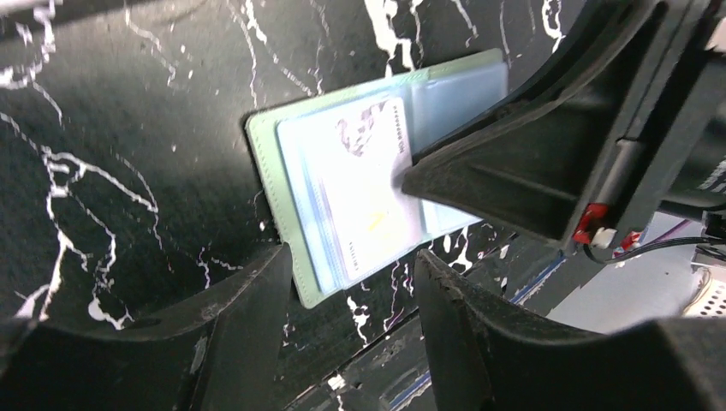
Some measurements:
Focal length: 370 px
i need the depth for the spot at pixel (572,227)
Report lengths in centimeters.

about 15.6 centimetres

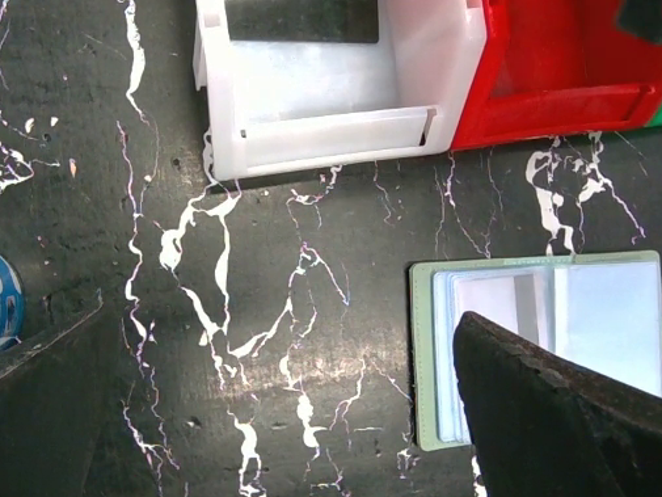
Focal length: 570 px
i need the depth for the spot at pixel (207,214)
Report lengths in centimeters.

about 29.2 centimetres

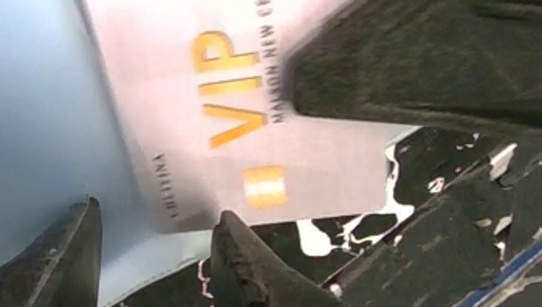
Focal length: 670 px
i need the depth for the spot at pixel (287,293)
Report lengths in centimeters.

about 9.6 centimetres

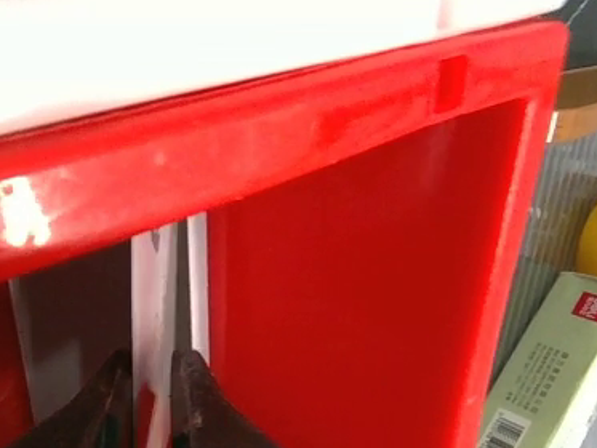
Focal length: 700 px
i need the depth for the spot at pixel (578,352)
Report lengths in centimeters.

about 31.7 centimetres

